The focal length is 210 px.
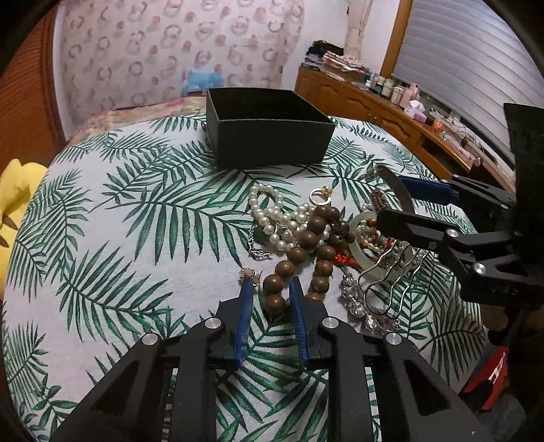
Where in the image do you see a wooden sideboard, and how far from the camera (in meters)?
(374, 105), 1.153 meters

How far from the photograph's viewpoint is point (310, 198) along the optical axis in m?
0.20

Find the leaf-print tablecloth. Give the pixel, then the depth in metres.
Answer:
(136,210), 0.158 metres

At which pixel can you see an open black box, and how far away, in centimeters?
[272, 142], 19.8 centimeters

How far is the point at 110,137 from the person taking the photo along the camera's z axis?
0.755 feet

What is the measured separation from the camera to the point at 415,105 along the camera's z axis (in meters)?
0.94

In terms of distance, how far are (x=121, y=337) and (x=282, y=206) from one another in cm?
16.5

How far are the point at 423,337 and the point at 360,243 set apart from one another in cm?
10.6

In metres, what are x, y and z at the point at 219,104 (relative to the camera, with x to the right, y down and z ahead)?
(-0.073, -0.177, 0.248)

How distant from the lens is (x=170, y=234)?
15.1 centimetres

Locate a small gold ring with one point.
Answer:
[319,197]

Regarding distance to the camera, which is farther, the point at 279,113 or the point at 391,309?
the point at 279,113

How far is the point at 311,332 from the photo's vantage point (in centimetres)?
7.5

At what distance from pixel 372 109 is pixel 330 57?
68.1 centimetres

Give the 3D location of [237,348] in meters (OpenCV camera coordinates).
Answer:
(-0.013, 0.044, 0.069)

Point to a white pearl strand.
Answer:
[272,217]

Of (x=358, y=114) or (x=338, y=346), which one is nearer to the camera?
(x=338, y=346)

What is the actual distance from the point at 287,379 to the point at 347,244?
4.46 inches

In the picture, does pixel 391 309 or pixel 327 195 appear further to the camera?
pixel 327 195

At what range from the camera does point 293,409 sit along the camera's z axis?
0.09 meters

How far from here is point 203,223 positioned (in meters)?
0.16

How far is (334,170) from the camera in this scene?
0.24 meters

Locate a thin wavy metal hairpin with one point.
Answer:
(391, 278)
